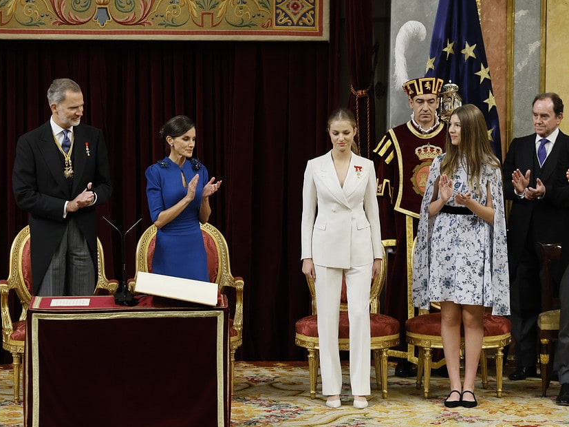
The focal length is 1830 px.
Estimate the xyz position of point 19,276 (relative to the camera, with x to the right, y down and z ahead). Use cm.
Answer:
(-155, 37, 1077)

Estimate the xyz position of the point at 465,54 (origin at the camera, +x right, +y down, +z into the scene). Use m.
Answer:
(1.16, -1.01, 11.69)

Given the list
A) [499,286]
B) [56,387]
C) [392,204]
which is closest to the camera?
[56,387]

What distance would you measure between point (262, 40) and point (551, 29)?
79.3 inches

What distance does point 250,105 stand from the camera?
510 inches

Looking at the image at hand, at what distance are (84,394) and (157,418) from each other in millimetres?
343

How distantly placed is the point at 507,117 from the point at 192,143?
10.5 ft

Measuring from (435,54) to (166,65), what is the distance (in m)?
2.25

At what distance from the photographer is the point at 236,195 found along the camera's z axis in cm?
1293

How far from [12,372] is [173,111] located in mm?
2250

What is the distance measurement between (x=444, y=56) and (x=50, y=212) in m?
3.22

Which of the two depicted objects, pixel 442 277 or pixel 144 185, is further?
pixel 144 185

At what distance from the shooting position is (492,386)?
11032mm

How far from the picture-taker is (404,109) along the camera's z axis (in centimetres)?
1230

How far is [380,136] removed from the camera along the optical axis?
13429mm

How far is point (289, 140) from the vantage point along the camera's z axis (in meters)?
13.1

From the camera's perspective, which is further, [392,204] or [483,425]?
[392,204]

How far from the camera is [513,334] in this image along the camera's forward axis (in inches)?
465

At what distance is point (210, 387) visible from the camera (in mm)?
8107

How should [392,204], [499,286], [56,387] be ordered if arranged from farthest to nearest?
[392,204], [499,286], [56,387]

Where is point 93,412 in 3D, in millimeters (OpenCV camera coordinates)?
(-832, 870, 8020)

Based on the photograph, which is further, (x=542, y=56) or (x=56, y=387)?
(x=542, y=56)

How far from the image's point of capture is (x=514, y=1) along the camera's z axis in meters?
12.5
